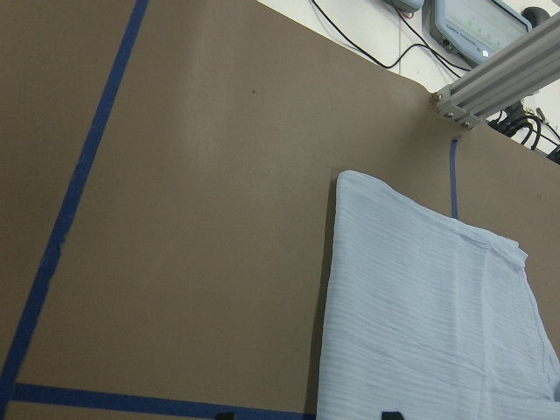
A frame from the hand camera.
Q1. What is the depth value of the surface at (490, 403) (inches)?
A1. 17 in

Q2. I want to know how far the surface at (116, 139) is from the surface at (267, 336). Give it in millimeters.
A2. 198 mm

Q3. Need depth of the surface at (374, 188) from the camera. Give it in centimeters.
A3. 44 cm

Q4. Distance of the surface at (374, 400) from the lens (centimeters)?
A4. 36 cm

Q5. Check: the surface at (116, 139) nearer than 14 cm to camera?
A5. no

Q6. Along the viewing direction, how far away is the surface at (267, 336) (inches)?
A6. 13 in

